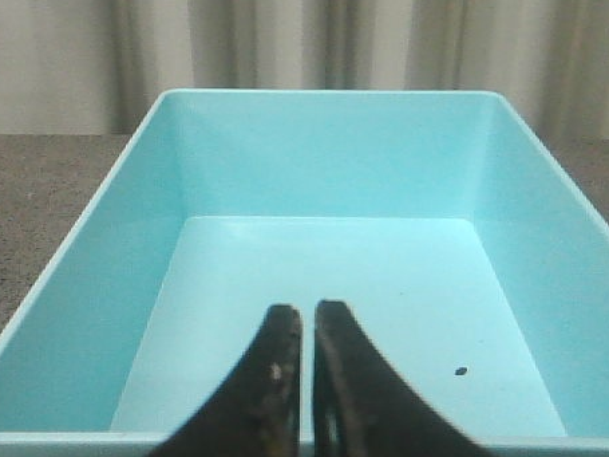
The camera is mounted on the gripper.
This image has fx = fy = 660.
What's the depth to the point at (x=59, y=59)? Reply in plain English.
The z-distance from the camera to the point at (x=59, y=59) is 61.3 cm.

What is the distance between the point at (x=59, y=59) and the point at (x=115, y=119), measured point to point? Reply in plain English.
The actual distance between the point at (x=59, y=59) and the point at (x=115, y=119) is close to 7.6 cm.

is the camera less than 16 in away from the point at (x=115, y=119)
nope

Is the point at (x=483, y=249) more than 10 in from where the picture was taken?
yep

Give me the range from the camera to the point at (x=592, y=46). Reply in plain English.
The point at (x=592, y=46) lies at roughly 66.1 cm from the camera.

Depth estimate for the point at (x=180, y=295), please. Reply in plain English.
The point at (x=180, y=295) has a depth from the camera of 41.1 cm.

